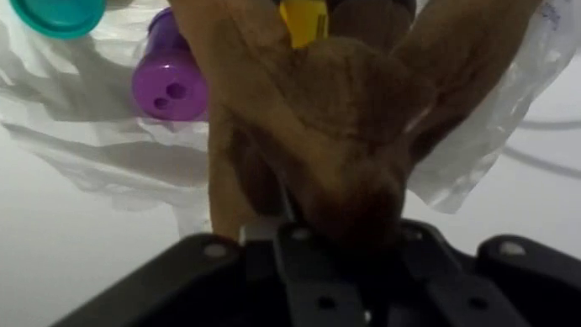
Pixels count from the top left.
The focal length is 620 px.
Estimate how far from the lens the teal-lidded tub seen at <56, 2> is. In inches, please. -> 12.0 inches
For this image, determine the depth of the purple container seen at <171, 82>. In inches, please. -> 13.1 inches
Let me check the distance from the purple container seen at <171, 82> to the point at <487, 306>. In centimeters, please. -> 25.8 centimeters
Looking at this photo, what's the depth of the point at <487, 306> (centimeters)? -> 10.3 centimeters
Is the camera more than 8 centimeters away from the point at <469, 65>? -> yes
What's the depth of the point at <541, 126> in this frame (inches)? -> 17.0 inches
